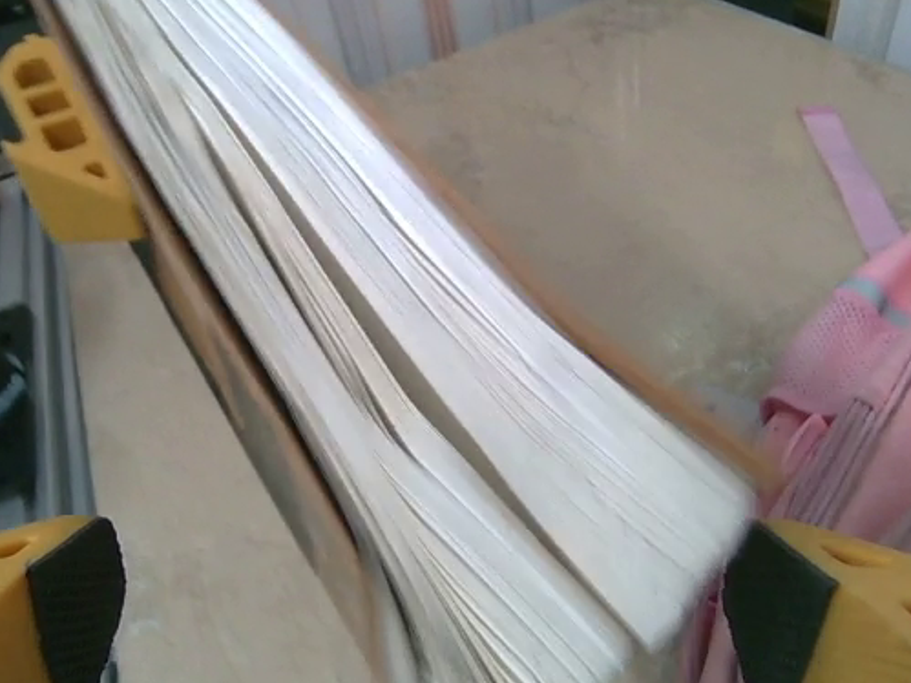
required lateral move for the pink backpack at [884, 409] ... right
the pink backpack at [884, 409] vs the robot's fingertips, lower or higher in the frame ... higher
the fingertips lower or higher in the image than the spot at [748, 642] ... higher
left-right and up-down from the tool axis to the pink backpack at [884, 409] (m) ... right 0.193 / down 0.103
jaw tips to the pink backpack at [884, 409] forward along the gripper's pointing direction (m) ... 0.180
